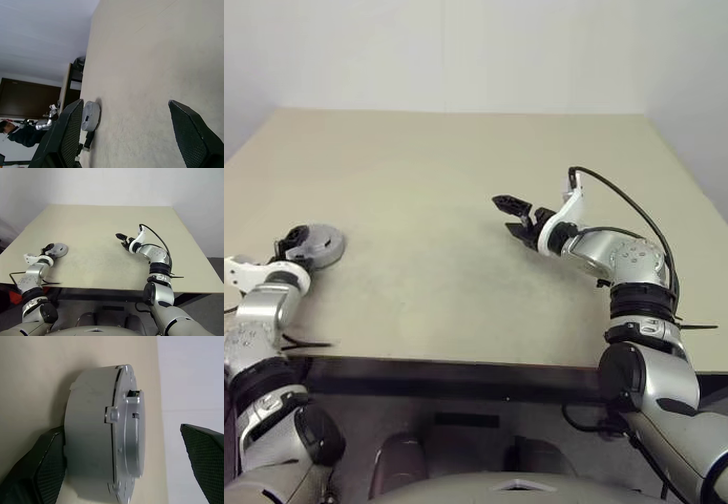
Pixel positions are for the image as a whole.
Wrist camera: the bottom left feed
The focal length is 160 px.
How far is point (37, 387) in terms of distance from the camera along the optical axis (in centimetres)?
7.9

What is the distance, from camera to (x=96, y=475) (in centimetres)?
8.7

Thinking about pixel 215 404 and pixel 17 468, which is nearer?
pixel 17 468

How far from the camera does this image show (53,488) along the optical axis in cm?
7.1

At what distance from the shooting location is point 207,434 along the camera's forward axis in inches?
2.96

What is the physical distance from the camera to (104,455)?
7.9cm

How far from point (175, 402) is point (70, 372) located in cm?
52.9

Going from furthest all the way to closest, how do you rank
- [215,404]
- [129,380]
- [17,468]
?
[215,404] → [129,380] → [17,468]

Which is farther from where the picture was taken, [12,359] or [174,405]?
[174,405]

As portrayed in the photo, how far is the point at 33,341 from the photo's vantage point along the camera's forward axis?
77 millimetres

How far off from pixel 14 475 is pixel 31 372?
0.047 meters

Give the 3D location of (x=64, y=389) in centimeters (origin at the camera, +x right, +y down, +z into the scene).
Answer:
(-2.9, -1.9, 9.9)

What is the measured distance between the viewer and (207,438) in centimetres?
7.4

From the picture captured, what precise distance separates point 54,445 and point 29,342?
5.0 cm

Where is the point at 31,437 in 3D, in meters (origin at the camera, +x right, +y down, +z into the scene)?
(-0.039, 0.008, 0.078)

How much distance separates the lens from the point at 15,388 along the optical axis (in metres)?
0.069

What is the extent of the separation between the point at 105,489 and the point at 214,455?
0.056 m
